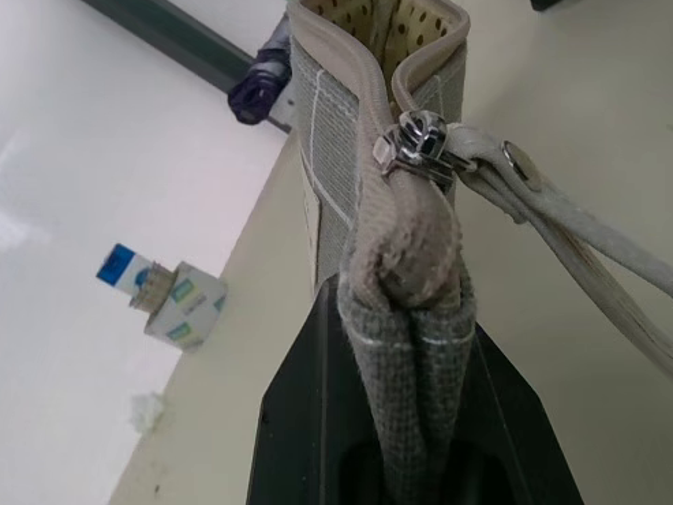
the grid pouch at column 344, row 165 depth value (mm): 122
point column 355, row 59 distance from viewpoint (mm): 101
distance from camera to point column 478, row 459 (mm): 61
